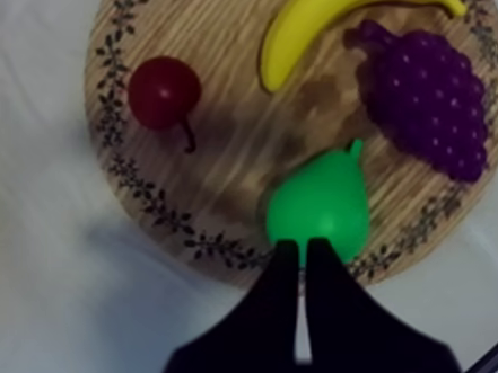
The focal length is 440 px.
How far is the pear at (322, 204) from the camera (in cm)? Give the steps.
True span ≈ 6.8 cm
Edges: (267, 209), (367, 200)
Span in pixels = √((367 - 267)² + (209 - 200)²) = 100 px
Distance from the camera = focal length · true span / span in pixels = 440 · 6.8 / 100 = 29.9 cm
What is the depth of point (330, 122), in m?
0.331
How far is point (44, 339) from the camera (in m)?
0.350
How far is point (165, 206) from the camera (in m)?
0.329
